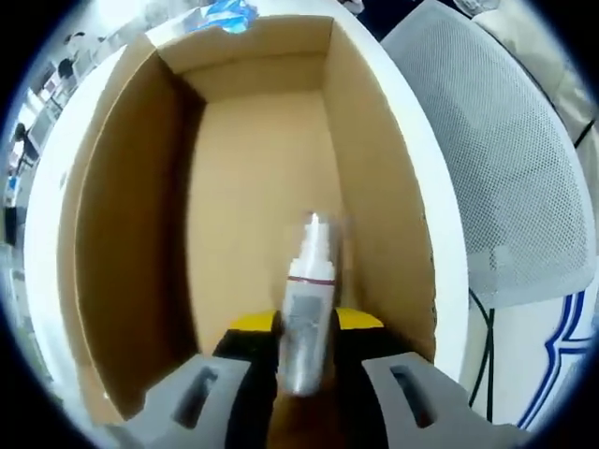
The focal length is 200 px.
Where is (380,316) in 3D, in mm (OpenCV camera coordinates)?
(41, 52, 95)

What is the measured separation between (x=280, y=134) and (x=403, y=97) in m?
0.166

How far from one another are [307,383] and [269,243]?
0.317ft

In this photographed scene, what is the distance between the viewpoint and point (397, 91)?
0.620 ft

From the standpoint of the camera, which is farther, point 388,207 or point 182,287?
point 182,287

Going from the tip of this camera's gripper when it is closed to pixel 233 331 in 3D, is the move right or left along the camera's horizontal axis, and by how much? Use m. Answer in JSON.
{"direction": "left", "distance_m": 0.032}

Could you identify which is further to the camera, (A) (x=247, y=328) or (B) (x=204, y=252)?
(B) (x=204, y=252)

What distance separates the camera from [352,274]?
13.3 centimetres

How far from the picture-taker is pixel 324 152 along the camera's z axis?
0.511 feet

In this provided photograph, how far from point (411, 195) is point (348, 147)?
0.072 meters

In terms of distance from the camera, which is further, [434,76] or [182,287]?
[434,76]

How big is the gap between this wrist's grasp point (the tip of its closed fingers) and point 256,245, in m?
0.049

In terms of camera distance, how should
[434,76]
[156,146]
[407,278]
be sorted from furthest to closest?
[434,76] > [156,146] > [407,278]

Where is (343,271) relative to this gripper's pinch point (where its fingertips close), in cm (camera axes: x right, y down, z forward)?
(2.8, -1.6, 1.0)

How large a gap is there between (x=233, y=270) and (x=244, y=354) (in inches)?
2.96

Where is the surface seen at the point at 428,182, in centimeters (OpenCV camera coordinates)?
(11.6, -3.8, 16.1)

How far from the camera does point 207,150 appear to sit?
0.491ft

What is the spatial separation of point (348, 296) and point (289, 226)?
0.214 ft

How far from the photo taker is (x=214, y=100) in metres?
0.162

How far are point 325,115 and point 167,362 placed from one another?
0.245 m

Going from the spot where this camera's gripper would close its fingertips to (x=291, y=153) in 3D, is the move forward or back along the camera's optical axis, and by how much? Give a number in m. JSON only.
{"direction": "forward", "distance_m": 0.029}

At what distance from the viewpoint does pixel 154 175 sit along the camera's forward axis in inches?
4.51

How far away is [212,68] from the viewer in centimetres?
12.3

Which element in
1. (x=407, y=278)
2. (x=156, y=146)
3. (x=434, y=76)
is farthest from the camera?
(x=434, y=76)

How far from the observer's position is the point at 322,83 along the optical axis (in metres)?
0.164

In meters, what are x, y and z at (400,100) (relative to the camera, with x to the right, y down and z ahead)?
(0.112, -0.147, 0.185)

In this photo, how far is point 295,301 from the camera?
0.100m
